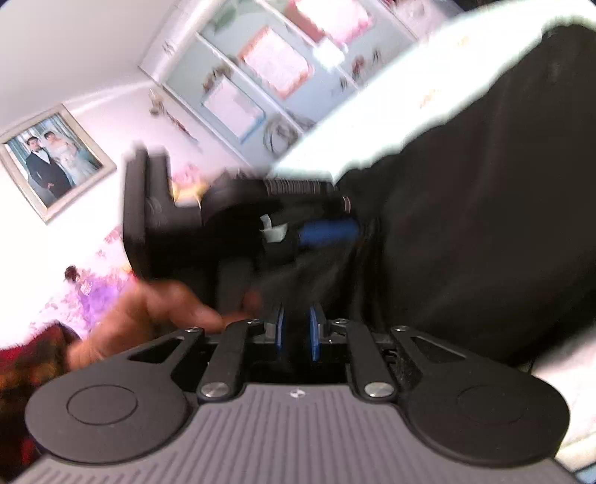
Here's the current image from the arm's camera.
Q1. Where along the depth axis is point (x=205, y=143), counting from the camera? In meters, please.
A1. 2.640 m

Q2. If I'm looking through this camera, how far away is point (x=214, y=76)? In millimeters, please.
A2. 2239 mm

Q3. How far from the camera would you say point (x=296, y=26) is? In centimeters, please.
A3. 184.7 cm

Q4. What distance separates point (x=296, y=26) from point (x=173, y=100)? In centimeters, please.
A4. 148.6 cm

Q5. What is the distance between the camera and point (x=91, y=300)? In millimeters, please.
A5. 1055 mm

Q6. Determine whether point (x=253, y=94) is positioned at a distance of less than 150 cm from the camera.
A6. no

